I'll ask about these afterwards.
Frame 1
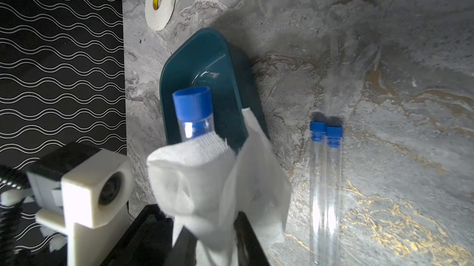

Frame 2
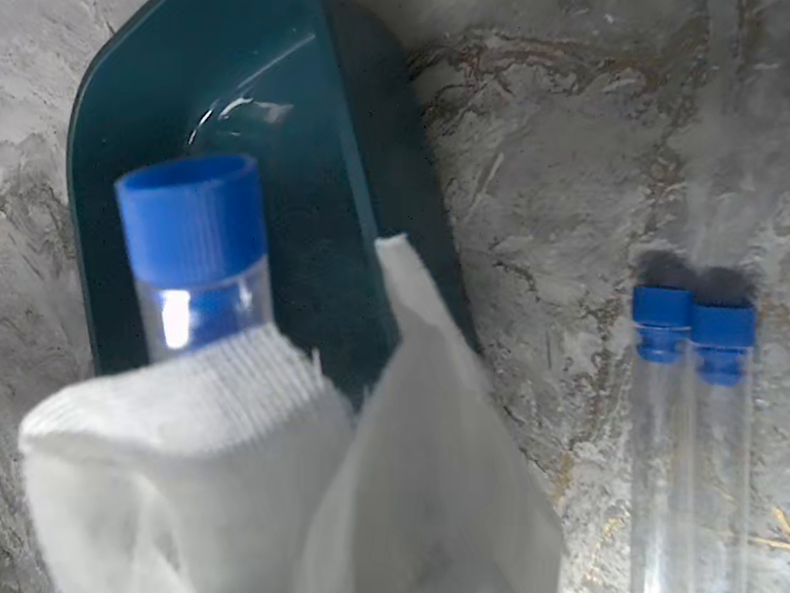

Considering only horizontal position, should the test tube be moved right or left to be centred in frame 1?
left
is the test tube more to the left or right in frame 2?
right
